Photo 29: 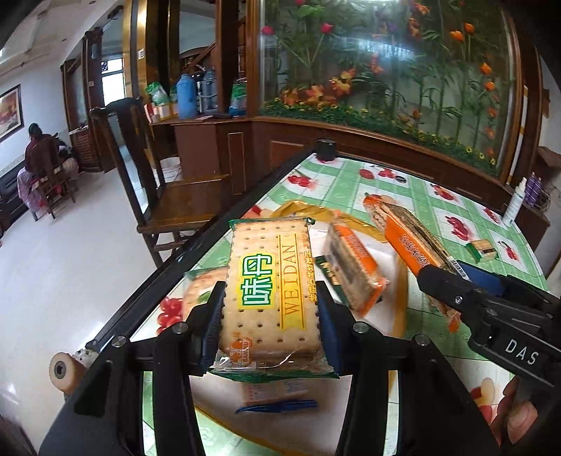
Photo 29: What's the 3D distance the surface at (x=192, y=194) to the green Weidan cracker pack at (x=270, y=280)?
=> 97.2 centimetres
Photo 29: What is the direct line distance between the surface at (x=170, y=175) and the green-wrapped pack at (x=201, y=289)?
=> 170.0 centimetres
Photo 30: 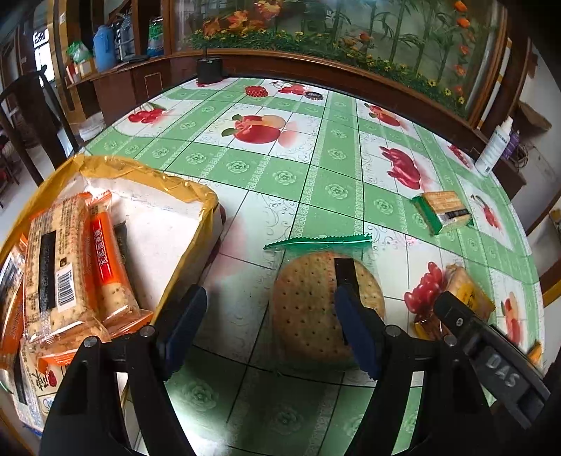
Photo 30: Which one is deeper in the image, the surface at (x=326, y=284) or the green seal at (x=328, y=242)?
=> the green seal at (x=328, y=242)
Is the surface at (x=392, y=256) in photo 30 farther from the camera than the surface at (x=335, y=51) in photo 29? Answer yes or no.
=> no
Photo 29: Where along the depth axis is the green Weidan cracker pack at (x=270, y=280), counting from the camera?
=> 10.7 centimetres
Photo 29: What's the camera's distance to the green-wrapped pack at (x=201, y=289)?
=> 17.3 centimetres
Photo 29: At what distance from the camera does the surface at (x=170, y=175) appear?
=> 160.8 centimetres
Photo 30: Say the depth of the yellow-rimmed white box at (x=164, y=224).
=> 15.8 centimetres
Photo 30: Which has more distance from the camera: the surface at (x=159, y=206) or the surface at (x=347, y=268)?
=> the surface at (x=159, y=206)
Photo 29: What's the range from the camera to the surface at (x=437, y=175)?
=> 98.6 centimetres
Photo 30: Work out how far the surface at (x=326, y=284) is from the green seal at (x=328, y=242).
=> 3.8 centimetres
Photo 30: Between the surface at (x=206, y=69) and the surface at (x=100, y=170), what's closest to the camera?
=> the surface at (x=100, y=170)
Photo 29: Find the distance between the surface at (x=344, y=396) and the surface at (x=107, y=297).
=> 139.2 centimetres
